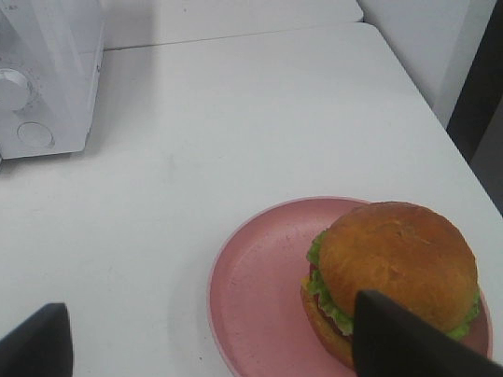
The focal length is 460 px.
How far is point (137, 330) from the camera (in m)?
0.390
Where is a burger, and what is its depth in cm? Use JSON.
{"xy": [391, 281], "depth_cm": 26.2}
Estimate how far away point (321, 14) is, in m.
0.730
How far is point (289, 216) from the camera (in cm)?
43.2
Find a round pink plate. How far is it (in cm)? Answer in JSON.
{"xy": [260, 309], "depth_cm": 38.3}
